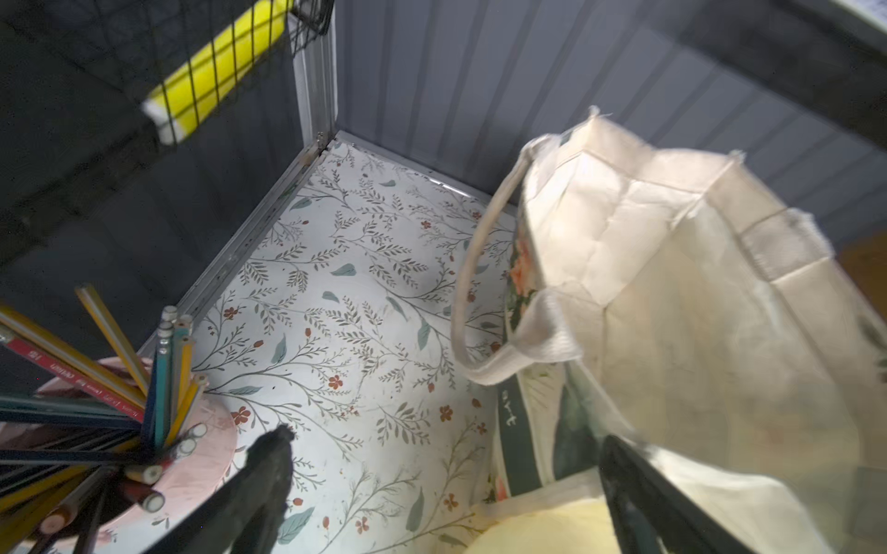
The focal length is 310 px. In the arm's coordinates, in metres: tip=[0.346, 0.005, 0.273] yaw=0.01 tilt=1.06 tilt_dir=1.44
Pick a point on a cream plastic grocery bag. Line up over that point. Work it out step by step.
Cream plastic grocery bag: pixel (707, 364)
Going straight down, the gripper lands at: (375, 484)
Error right in the picture ≈ 0.257 m
Error up in the picture ≈ 0.075 m
Picture right, in the arm's axes = (cos(yaw), sin(yaw)) = (cos(0.01), sin(0.01)) = (1.000, 0.010)
Picture up, in the arm's axes = (-sin(yaw), cos(yaw)) = (-0.010, 1.000)
Move = error right · picture right + error up · picture up = 0.257 · (1.000, 0.010) + 0.075 · (-0.010, 1.000) = (0.256, 0.078) m
New position = tip + move = (0.346, 0.005) + (0.256, 0.078) = (0.602, 0.083) m
Length of the move = √(0.256² + 0.078²) = 0.268 m
Lined up before moving (within 0.02 m)? 0.268 ≥ 0.02, so no
